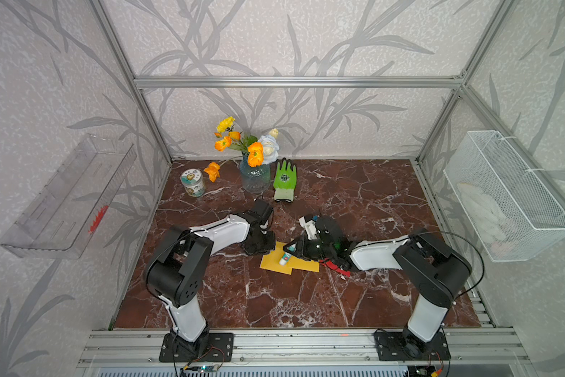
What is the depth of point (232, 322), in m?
0.80
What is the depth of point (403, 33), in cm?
86.1
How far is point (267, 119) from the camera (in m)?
1.11
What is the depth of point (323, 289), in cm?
86.0
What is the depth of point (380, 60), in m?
0.93
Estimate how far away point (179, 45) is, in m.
0.88
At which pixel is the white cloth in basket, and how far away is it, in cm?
(489, 220), 77.0 cm
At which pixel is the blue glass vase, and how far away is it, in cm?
(256, 180), 111.2 cm
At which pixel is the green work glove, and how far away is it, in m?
(284, 182), 1.137 m
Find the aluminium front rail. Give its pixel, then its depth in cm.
(476, 347), 76.5 cm
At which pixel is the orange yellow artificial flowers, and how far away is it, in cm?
(264, 150), 79.8 cm
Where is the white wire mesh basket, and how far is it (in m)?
(511, 221), 0.768 m
